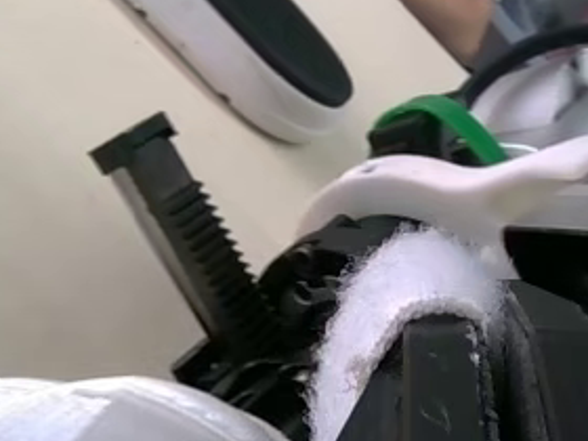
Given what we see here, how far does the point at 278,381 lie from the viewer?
15.4 cm

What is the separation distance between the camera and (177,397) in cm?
11.5

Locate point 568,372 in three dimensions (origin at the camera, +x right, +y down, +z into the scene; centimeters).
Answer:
(2.5, 1.4, 7.1)

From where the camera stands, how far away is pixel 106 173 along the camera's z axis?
0.500ft

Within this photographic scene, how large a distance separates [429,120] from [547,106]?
0.034 meters

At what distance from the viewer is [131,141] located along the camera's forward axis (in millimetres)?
151

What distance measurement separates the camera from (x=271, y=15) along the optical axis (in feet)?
1.167

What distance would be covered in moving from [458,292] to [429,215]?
0.061m

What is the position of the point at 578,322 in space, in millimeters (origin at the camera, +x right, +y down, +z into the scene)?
(29, 11, 82)

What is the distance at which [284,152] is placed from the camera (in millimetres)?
350

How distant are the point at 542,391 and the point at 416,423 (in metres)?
0.011

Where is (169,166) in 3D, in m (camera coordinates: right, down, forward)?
(-0.022, -0.010, 0.154)

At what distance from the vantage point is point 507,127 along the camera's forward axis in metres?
0.192

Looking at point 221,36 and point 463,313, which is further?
point 221,36

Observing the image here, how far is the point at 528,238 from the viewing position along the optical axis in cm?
11.9

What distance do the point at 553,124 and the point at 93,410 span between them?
0.126 metres

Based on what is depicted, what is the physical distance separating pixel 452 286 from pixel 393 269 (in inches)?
0.41

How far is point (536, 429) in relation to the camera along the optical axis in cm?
6.6

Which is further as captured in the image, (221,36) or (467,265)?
(221,36)
